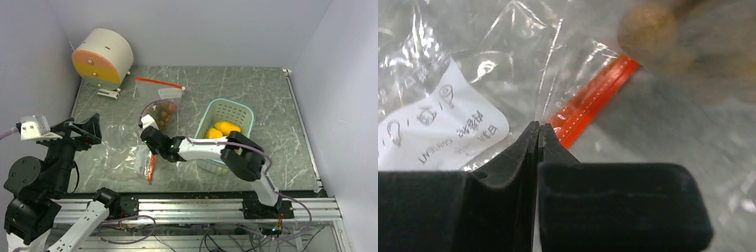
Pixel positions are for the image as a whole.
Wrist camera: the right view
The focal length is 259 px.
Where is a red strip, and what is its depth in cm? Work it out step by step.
Pixel: (595, 99)
Edge pixels: (583, 88), (603, 106)
Size in pixels = √((603 − 583)² + (106 − 88)²) = 27 px
Physical size ≈ 1.7 cm
Depth = focal length × physical size / size in pixels = 259 × 1.7 / 27 = 16.3 cm
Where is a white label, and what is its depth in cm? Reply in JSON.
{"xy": [427, 131], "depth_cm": 15.3}
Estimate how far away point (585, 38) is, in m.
0.16
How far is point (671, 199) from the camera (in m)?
0.03
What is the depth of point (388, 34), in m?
0.16
